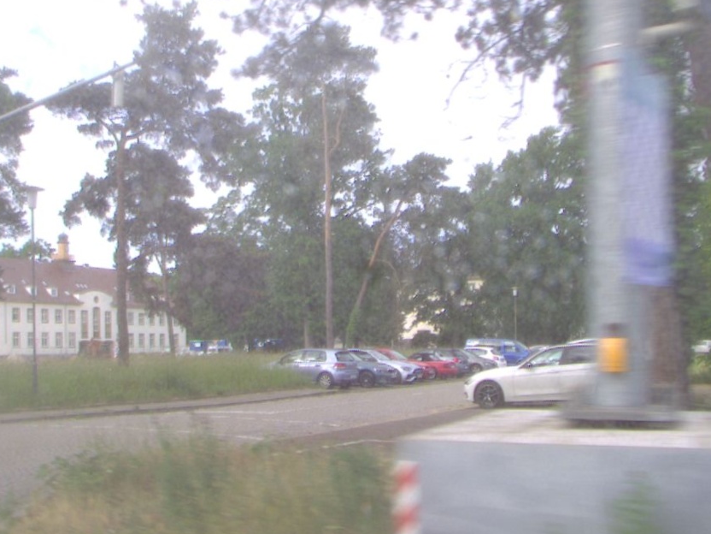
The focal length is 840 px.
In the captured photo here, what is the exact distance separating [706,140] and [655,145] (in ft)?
10.1

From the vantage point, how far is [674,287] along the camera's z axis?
3661 mm

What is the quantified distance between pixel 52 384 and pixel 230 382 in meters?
6.20

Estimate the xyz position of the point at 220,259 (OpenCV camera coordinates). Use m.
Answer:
(-5.22, -0.24, 32.11)

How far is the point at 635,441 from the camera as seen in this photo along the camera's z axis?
3.00 m

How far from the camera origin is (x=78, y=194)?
3662cm

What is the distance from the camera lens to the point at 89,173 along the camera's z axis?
123 feet

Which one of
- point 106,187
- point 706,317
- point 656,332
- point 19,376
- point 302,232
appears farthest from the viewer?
point 302,232

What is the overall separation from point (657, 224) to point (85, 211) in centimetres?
3665

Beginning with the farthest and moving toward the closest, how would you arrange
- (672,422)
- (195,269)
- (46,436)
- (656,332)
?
(195,269) → (46,436) → (656,332) → (672,422)

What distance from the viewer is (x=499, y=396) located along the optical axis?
792 inches

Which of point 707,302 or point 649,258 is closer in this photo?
point 649,258

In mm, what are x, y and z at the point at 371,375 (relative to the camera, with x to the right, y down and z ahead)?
(570, 4073, 32577)

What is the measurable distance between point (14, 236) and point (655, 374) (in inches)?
2860

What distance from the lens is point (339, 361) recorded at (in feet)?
99.9

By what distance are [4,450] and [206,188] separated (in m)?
26.0

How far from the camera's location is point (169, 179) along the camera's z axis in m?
35.9

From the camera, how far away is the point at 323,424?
16803mm

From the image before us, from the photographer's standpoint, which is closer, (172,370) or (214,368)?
(172,370)

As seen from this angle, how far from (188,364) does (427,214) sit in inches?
2209

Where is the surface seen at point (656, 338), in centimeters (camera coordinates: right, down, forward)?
(119, 28, 341)

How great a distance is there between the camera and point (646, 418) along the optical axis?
3.21 meters

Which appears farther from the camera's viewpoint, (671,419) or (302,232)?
(302,232)
